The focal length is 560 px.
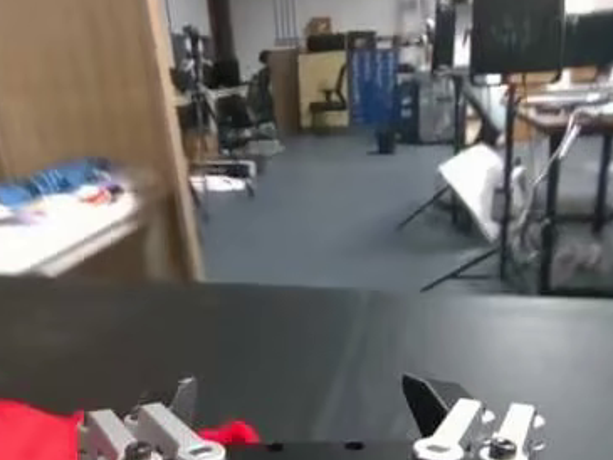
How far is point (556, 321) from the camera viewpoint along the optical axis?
51.1 cm

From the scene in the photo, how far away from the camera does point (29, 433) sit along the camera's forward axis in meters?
0.332

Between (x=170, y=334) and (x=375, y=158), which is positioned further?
(x=375, y=158)

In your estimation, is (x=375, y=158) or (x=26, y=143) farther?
(x=375, y=158)

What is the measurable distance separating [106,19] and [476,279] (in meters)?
1.862

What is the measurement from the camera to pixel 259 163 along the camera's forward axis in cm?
574.4

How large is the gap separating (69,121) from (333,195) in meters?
2.964

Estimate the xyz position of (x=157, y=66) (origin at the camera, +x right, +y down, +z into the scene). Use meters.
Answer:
(-0.275, -0.299, 1.014)

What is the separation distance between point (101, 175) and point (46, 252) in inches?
12.28

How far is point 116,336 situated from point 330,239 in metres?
2.827

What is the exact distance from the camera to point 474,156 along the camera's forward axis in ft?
10.653

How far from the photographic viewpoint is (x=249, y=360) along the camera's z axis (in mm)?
484

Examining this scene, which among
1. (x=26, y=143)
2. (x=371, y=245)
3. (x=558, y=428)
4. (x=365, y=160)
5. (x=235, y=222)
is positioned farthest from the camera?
(x=365, y=160)

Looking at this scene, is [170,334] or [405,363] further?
[170,334]

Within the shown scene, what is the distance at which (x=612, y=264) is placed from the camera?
2649mm

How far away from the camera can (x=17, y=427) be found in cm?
33.8

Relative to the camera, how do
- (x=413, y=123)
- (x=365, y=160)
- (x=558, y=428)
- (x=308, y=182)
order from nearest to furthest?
(x=558, y=428) → (x=308, y=182) → (x=365, y=160) → (x=413, y=123)

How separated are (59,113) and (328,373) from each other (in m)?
1.305

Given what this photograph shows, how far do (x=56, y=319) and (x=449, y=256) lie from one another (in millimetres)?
2544

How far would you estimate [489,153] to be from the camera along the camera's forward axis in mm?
3343

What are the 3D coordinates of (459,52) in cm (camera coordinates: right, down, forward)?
(74.0, -85.9, 278.2)

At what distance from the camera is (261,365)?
474 millimetres

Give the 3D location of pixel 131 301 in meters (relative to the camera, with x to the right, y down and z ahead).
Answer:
(-0.201, 0.082, 0.621)
